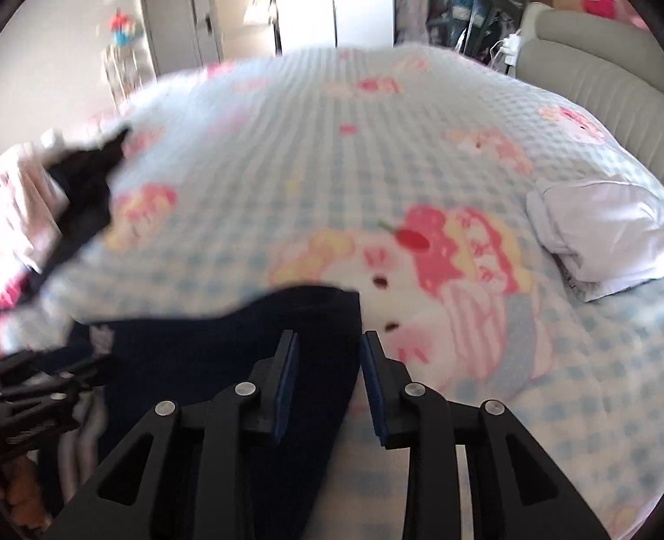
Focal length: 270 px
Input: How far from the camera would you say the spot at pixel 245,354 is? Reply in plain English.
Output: That's 154 millimeters.
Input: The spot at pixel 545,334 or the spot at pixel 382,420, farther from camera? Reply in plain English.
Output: The spot at pixel 545,334 sits farther back.
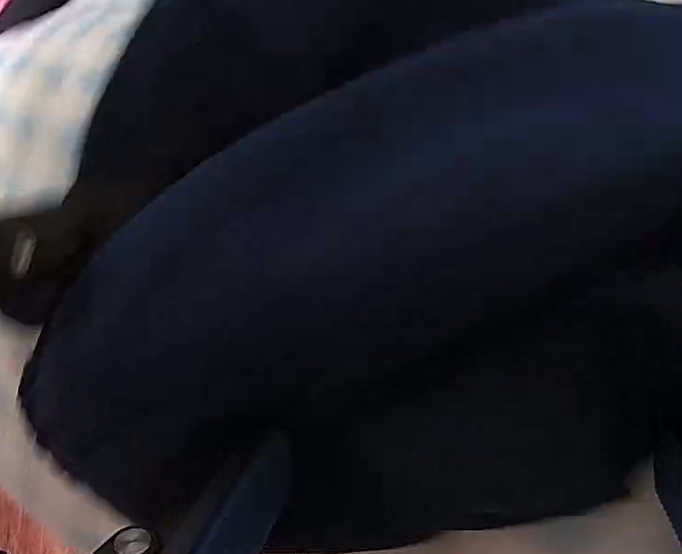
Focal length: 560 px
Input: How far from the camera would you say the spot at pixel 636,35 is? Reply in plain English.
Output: That's 83 millimeters.
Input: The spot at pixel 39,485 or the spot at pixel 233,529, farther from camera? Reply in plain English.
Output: The spot at pixel 39,485 sits farther back.
